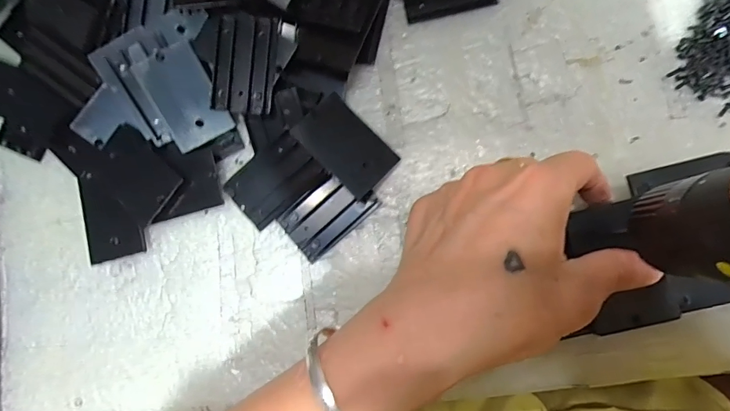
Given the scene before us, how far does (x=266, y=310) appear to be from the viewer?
0.794 ft

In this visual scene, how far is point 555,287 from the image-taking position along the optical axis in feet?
0.508

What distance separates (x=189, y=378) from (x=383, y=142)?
179mm

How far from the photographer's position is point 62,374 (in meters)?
0.253

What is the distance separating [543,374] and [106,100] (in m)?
0.296

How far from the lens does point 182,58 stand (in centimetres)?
23.6

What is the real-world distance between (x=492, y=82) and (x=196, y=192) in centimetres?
18.9

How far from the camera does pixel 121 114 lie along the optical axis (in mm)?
248

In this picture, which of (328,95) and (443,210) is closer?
(443,210)

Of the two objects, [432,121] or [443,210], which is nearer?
[443,210]

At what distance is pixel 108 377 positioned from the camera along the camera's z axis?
0.803ft

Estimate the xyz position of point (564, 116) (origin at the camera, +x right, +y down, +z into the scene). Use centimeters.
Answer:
(11.4, -5.1, 23.5)

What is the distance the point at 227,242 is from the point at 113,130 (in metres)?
0.097

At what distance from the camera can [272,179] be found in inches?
9.48

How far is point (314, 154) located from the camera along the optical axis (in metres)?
0.230

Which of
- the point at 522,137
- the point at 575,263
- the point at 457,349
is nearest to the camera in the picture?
the point at 457,349

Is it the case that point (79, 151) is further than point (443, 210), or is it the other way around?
point (79, 151)

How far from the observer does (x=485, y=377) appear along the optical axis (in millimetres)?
224

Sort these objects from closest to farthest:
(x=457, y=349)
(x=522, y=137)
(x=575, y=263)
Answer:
(x=457, y=349), (x=575, y=263), (x=522, y=137)

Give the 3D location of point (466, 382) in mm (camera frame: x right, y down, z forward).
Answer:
(55, 96, 222)

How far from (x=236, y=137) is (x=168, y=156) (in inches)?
1.63

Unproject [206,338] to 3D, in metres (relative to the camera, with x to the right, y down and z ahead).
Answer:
(-0.094, 0.079, 0.243)

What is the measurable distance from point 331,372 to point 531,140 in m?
0.167
